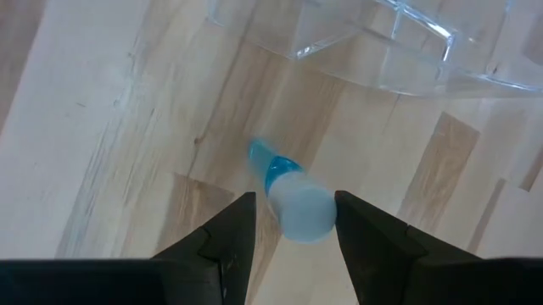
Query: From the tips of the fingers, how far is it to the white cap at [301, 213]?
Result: About 0.010 meters from the white cap at [301, 213].
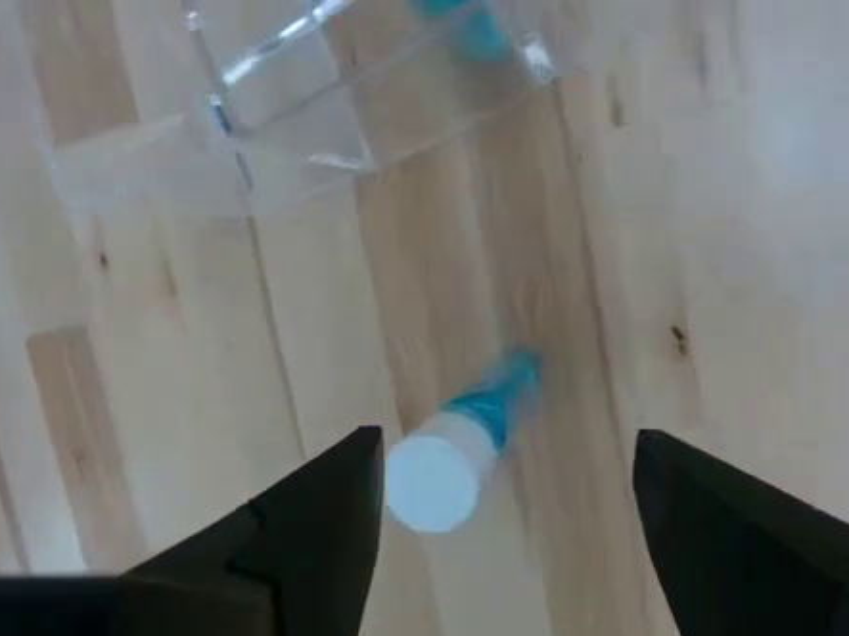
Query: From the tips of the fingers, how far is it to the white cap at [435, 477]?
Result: About 0.030 meters from the white cap at [435, 477].
